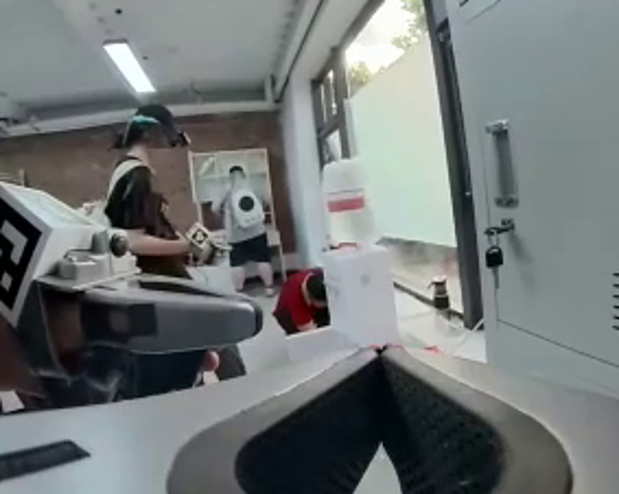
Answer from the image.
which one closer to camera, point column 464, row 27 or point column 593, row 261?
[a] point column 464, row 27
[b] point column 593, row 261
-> [b]
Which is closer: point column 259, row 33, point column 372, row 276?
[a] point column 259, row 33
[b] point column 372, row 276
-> [b]
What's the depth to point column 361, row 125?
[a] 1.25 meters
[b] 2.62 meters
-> [b]
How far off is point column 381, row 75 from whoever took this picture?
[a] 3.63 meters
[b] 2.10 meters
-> [b]
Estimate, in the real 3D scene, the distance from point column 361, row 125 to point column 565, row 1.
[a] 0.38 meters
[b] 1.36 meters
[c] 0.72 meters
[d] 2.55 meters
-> [d]
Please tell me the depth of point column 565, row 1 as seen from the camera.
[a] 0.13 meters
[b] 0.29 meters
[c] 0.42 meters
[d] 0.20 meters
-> [d]
